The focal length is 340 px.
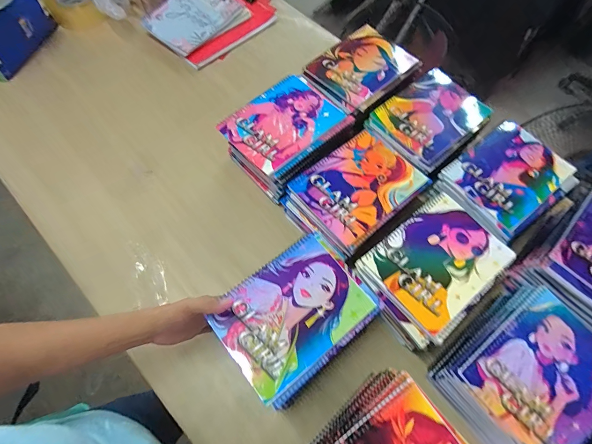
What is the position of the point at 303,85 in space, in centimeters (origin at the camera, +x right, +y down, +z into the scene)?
(1.6, -28.1, 69.2)

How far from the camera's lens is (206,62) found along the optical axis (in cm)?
88.7

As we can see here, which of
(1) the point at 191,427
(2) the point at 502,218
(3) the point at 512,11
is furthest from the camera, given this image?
(3) the point at 512,11

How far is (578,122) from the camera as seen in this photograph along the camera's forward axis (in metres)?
2.197

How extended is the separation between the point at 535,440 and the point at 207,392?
44.7 centimetres

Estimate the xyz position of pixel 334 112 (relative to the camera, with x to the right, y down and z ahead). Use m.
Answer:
(0.073, -0.210, 0.647)

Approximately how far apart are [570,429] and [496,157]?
43.3 cm

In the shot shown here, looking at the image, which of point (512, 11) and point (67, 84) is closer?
point (67, 84)

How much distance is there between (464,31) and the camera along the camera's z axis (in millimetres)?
2078

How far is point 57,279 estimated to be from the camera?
6.476 feet

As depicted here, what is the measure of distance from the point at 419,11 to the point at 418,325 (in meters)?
2.378

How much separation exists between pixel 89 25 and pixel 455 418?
1265mm

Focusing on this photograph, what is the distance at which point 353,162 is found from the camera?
23.74 inches

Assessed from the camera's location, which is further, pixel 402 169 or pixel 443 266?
pixel 402 169

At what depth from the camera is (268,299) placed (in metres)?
0.483

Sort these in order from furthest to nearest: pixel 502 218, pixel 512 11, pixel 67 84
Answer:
pixel 512 11 > pixel 67 84 > pixel 502 218

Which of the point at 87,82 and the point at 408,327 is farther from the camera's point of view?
the point at 87,82

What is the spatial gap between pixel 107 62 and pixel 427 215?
2.848 ft

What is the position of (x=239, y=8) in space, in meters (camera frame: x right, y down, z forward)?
(-0.162, -0.606, 0.958)

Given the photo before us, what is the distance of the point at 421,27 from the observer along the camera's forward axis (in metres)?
2.235

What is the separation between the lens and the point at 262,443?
49.9 centimetres

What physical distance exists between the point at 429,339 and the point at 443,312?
1.78 inches

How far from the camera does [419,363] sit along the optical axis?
561 millimetres
